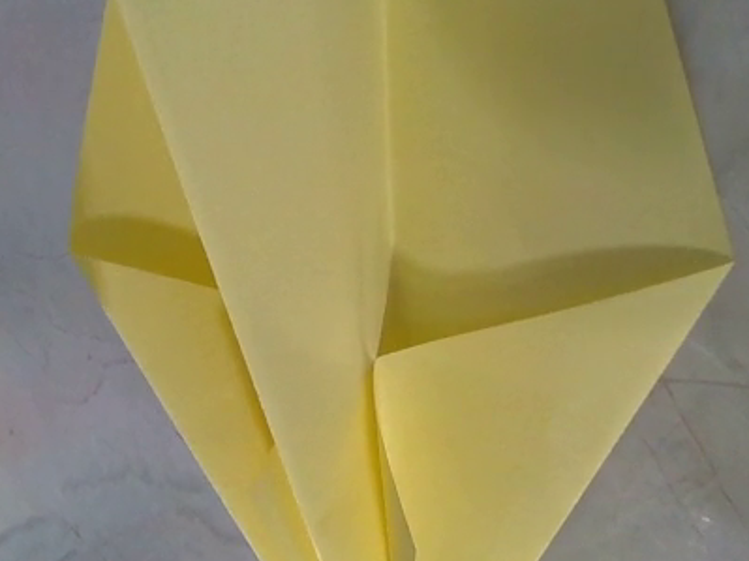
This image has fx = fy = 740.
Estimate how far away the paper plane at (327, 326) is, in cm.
10.0
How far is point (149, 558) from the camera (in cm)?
23.9
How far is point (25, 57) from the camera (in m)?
0.20
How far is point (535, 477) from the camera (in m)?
0.11
